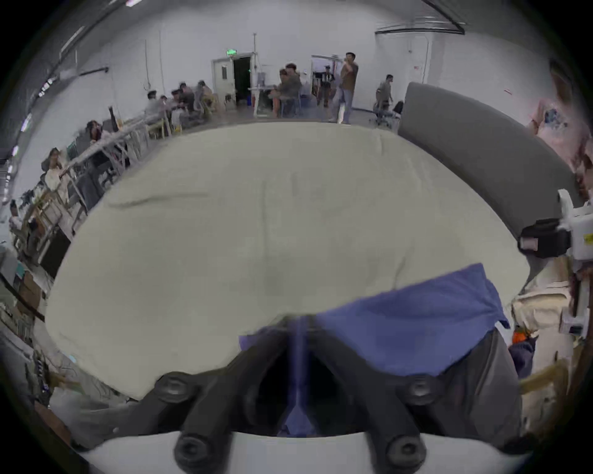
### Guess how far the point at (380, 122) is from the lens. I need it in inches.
About 157 inches from the camera.

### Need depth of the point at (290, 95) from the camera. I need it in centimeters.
Estimated at 307 centimeters.

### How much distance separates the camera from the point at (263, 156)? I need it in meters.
Its depth is about 0.64 meters.

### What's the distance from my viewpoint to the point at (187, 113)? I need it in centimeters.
That's 297 centimeters.

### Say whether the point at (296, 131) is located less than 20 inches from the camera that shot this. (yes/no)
no

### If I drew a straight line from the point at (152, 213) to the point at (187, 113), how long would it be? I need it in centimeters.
roughly 442 centimeters

